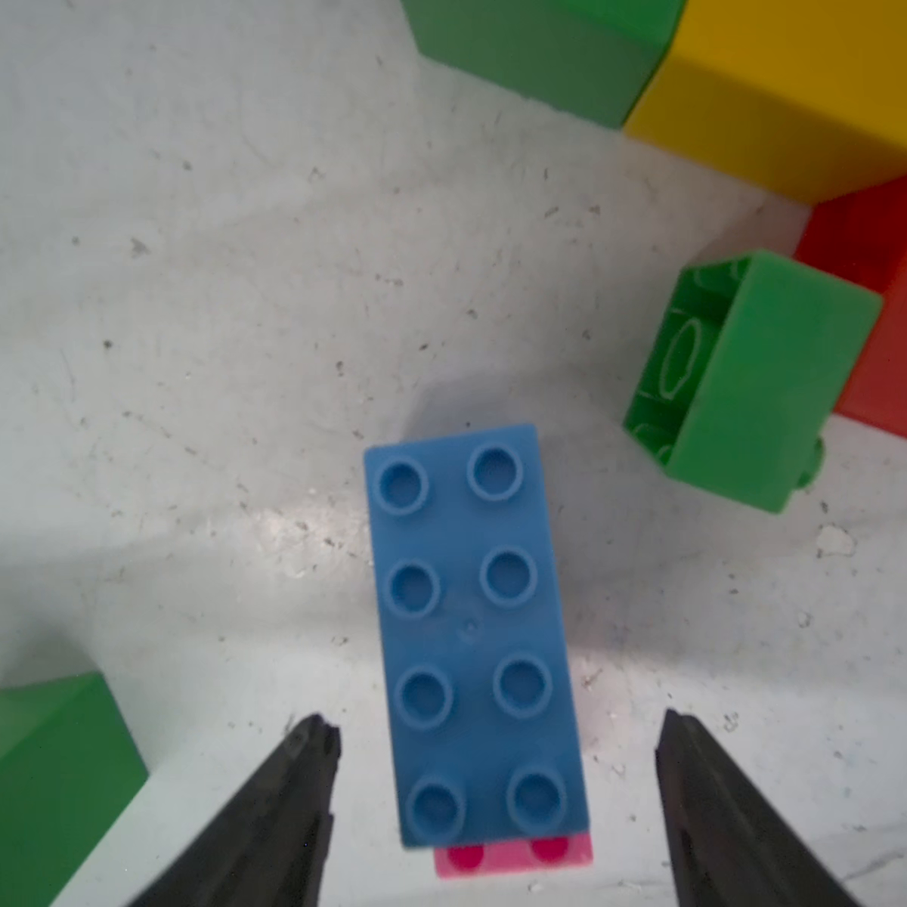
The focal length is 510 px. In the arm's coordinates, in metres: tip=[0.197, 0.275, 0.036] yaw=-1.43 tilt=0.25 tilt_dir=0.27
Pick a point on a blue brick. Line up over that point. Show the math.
Blue brick: at (477, 672)
Where the gripper would land: (503, 743)
Offset right in the picture ≈ -0.004 m
Offset up in the picture ≈ 0.020 m
Picture right, in the arm's axes = (cos(yaw), sin(yaw)) = (cos(-1.43), sin(-1.43)) = (0.140, -0.990)
Picture up, in the arm's axes = (-sin(yaw), cos(yaw)) = (0.990, 0.140)
Move = offset right × picture right + offset up × picture up = -0.004 × (0.140, -0.990) + 0.020 × (0.990, 0.140) = (0.019, 0.007) m
Goal = tip + move = (0.197, 0.275) + (0.019, 0.007) = (0.216, 0.282) m
Distance to move = √(0.019² + 0.007²) = 0.02025 m
Already lined up (within 0.02 m)? 0.02025 ≥ 0.02, so no
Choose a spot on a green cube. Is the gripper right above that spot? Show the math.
Green cube: at (764, 326)
Where the gripper would land: (503, 743)
Offset right in the picture ≈ 0.036 m
Offset up in the picture ≈ 0.072 m
Picture right, in the arm's axes = (cos(yaw), sin(yaw)) = (cos(-1.43), sin(-1.43)) = (0.140, -0.990)
Picture up, in the arm's axes = (-sin(yaw), cos(yaw)) = (0.990, 0.140)
Move = offset right × picture right + offset up × picture up = 0.036 × (0.140, -0.990) + 0.072 × (0.990, 0.140) = (0.076, -0.026) m
Goal = tip + move = (0.197, 0.275) + (0.076, -0.026) = (0.273, 0.249) m
Distance to move = √(0.076² + (-0.026)²) = 0.080 m
Lined up (within 0.02 m)? 0.080 ≥ 0.02, so no
